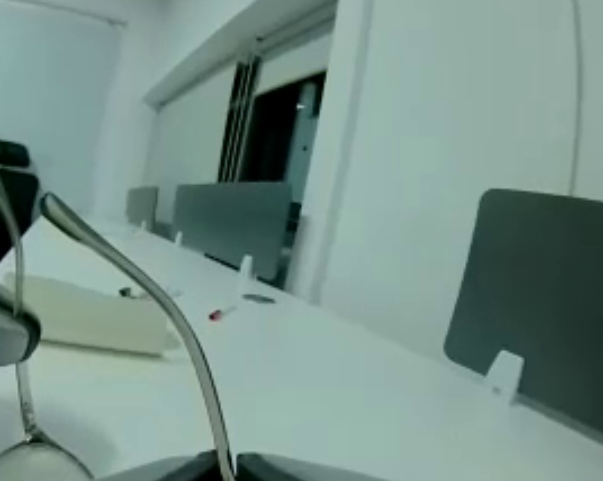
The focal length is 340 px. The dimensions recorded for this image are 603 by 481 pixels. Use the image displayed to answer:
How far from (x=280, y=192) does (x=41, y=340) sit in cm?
65.6

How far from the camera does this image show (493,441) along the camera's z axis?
0.284 metres

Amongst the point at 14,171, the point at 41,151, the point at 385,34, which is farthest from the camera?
the point at 41,151

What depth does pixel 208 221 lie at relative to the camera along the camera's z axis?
1166mm

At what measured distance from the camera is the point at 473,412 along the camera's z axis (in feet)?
1.131

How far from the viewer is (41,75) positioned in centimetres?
202.5

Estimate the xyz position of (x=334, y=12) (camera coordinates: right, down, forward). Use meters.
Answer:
(0.151, -0.859, 1.208)

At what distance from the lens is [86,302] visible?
273mm

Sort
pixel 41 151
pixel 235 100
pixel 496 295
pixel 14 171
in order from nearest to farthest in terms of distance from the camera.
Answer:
pixel 496 295 → pixel 235 100 → pixel 14 171 → pixel 41 151

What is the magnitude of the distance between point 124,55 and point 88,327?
294.5 centimetres

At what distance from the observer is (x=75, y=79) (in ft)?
7.211

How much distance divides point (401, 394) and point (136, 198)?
220.2cm

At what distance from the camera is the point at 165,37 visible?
2.425m

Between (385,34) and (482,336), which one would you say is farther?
(385,34)

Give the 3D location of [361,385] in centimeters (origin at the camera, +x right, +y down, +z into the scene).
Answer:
(6.9, 15.6, 35.7)

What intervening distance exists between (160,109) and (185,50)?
0.850 meters

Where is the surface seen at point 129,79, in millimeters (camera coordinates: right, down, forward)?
(-1346, -1369, 2471)

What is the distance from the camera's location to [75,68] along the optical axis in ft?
7.160

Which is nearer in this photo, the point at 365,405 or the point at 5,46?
the point at 365,405

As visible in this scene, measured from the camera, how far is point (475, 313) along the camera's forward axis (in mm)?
443

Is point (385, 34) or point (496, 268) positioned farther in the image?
point (385, 34)

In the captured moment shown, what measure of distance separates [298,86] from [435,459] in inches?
55.83

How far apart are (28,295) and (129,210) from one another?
7.530 ft
